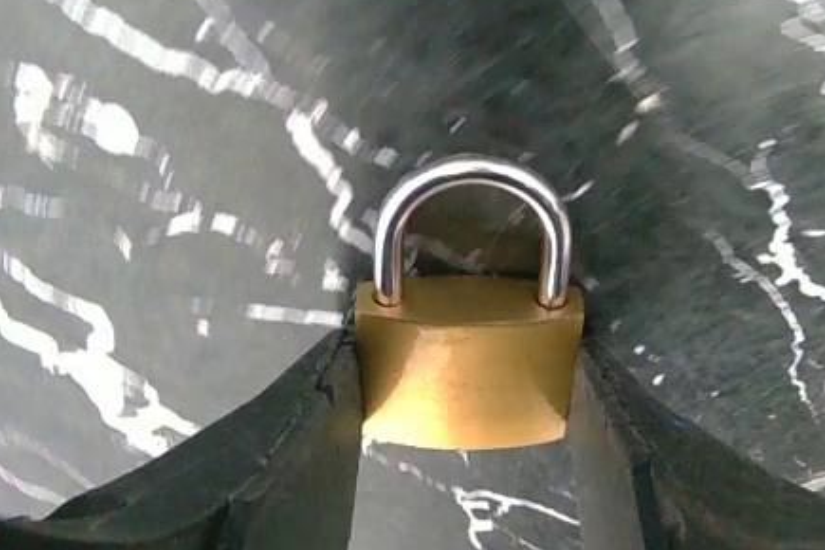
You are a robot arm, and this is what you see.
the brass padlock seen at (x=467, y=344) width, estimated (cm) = 3.7
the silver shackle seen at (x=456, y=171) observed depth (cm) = 12.2
